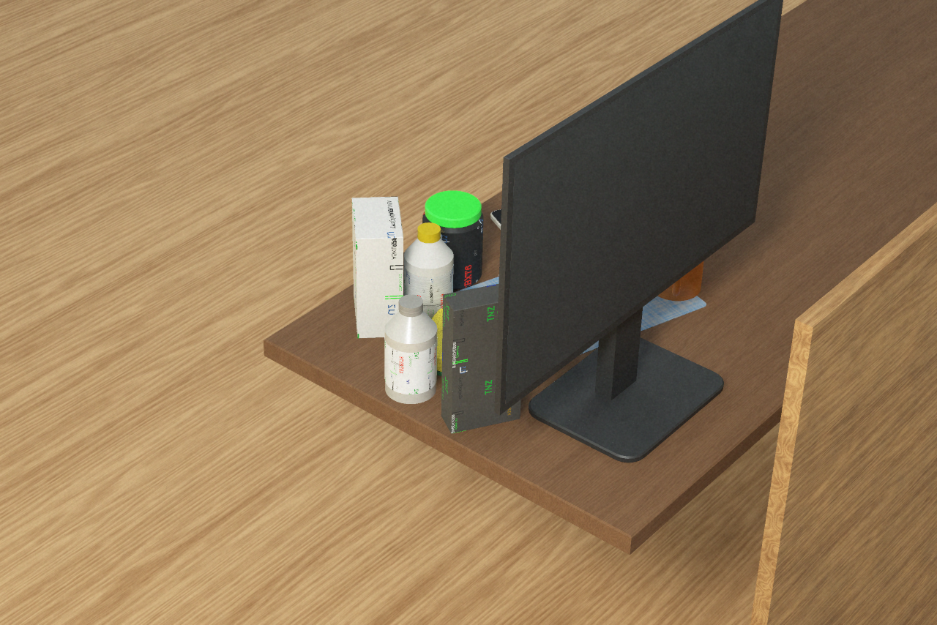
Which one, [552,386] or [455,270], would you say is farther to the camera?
[455,270]

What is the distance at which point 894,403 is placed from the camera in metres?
2.083

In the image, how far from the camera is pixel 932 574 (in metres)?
2.477

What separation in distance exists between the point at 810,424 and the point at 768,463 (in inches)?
59.33

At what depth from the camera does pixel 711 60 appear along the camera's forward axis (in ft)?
7.097

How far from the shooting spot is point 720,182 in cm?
230.6

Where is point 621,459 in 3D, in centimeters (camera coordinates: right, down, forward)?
(18.4, 17.6, 223.4)

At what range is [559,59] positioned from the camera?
467.4 centimetres

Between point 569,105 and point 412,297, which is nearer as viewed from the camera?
point 412,297

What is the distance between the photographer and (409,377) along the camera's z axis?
230.0 centimetres

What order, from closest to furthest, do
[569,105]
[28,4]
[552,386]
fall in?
1. [552,386]
2. [569,105]
3. [28,4]

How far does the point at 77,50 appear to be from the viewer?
15.292 ft

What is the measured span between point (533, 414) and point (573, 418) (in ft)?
0.166

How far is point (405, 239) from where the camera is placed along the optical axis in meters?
3.976

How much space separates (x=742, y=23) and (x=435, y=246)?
0.497 meters

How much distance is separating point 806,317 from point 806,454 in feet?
0.586

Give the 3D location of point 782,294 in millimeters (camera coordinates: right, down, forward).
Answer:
(429, -25, 2540)
